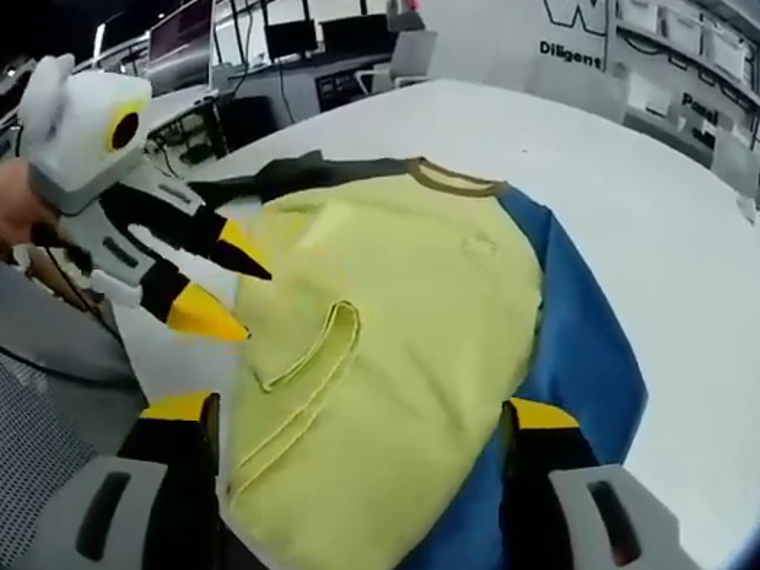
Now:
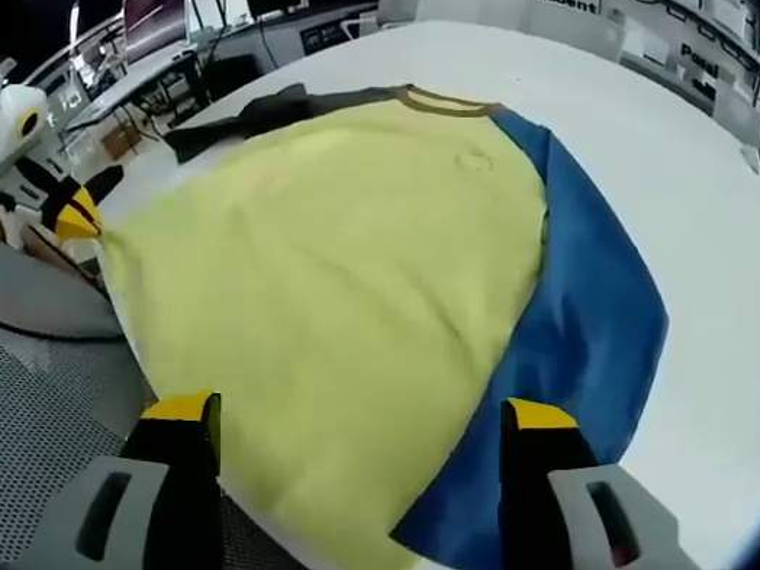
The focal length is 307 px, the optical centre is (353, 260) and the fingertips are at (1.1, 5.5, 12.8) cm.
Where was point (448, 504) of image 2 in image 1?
[439, 555]
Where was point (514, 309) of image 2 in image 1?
[504, 395]
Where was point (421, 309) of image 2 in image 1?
[422, 390]
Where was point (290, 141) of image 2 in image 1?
[307, 209]
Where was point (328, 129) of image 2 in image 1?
[343, 202]
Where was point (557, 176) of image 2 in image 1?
[555, 260]
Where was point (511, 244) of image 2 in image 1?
[506, 332]
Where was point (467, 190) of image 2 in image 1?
[470, 276]
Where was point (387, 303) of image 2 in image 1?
[392, 383]
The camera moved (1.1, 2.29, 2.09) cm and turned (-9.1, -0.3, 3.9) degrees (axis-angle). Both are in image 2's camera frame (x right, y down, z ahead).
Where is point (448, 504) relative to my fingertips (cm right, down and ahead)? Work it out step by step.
Same point in image 1: (439, 555)
Lens distortion: too large to triangulate
Depth by eye ≈ 10.1 cm
Right of the camera ≈ 4.3 cm
Down from the camera ≈ 11.1 cm
Offset = (right, down, depth) − fingertips = (4.3, 11.1, 10.1) − (1.1, 5.5, 12.8) = (3.2, 5.6, -2.7) cm
If I closed now, would that point be between the fingertips? no
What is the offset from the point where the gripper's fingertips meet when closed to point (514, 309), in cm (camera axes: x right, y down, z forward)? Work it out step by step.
Same point in image 1: (504, 395)
Lens distortion: too large to triangulate
Depth by eye ≈ 15.8 cm
Right of the camera ≈ 9.3 cm
Down from the camera ≈ 2.9 cm
Offset = (right, down, depth) − fingertips = (9.3, 2.9, 15.8) − (1.1, 5.5, 12.8) = (8.2, -2.6, 3.0) cm
If I closed now, would that point be between the fingertips? no
